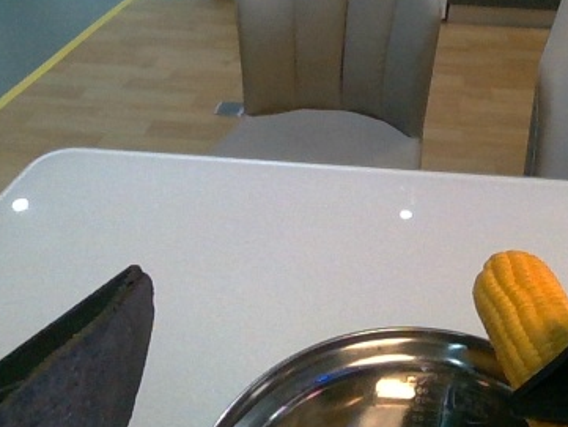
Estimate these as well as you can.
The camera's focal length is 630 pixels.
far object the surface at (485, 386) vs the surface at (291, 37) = The surface at (291, 37).
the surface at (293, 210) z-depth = 0.736m.
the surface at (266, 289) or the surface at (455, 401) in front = The surface at (455, 401).
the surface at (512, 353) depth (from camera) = 0.279m.
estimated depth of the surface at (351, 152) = 1.428m.
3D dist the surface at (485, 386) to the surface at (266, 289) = 0.294m.
